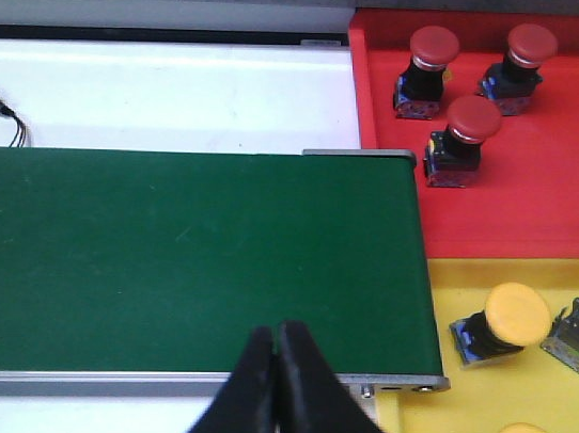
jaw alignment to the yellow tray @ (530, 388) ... 168 millimetres right, 160 millimetres down
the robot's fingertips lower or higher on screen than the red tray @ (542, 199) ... lower
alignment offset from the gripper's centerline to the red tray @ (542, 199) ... 211 millimetres right, 62 millimetres down
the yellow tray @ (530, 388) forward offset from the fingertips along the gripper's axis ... 200 millimetres
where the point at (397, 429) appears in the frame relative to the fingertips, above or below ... below
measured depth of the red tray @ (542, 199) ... 428 millimetres
